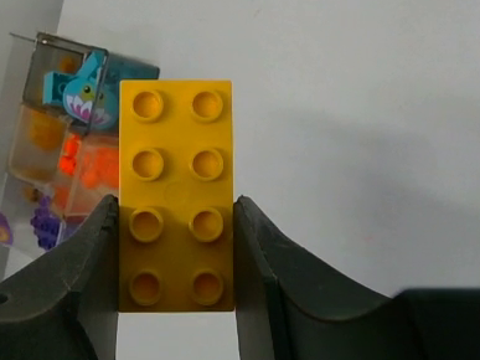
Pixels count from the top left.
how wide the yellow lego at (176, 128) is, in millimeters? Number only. 31
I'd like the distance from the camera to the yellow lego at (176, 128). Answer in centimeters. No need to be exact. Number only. 14
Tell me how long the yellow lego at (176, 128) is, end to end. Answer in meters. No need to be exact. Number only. 0.06
